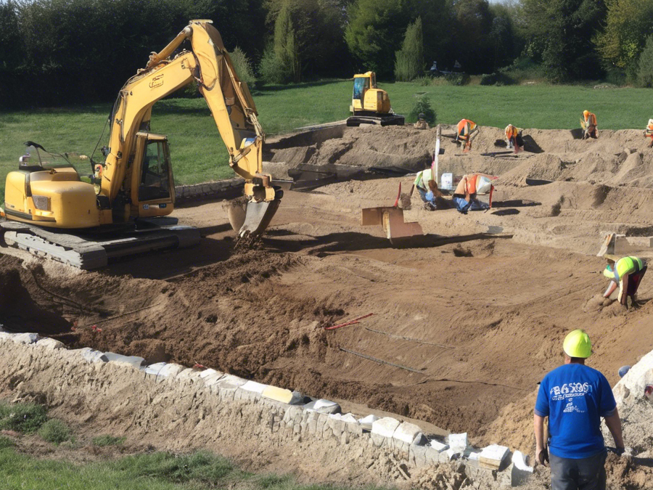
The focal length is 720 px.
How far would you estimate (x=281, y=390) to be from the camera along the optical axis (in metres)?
6.93

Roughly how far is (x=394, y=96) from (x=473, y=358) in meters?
34.8

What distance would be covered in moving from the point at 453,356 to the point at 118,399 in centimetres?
407

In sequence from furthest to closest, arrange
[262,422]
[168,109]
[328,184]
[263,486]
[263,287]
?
[168,109]
[328,184]
[263,287]
[262,422]
[263,486]

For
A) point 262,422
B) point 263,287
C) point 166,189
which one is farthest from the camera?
point 166,189

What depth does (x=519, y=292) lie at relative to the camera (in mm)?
11257

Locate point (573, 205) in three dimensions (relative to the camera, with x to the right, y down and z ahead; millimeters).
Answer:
(5916, -938, 17000)

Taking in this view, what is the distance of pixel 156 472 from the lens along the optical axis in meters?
6.07

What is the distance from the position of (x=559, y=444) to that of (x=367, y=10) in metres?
52.7

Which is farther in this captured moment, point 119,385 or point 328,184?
point 328,184

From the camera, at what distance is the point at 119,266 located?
13.2 m

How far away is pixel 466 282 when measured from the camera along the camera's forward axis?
39.1 ft

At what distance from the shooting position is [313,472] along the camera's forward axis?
6.09m

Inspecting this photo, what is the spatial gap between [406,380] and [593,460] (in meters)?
4.46

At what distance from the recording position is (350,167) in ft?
72.6

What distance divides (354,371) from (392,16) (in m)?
48.4

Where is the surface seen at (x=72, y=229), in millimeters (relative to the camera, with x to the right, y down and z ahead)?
(-4670, -282, 13597)

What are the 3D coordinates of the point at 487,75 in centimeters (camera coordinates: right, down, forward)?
(1177, -1243, 5226)

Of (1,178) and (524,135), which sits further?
(524,135)

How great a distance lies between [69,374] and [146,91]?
685 centimetres

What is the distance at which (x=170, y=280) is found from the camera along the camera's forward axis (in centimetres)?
1265

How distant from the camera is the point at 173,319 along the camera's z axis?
10.8 m

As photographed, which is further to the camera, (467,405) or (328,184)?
(328,184)
